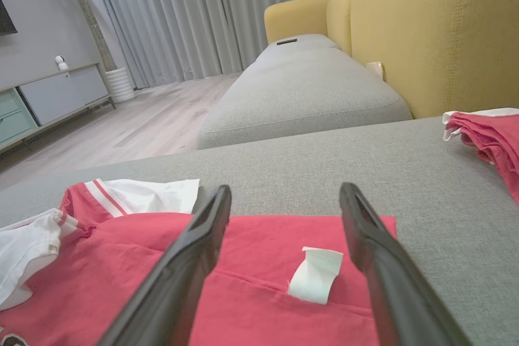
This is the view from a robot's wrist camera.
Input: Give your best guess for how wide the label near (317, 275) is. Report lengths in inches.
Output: 0.9 in
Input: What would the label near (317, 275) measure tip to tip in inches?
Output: 1.3 in
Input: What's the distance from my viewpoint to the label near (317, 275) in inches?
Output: 6.7 in
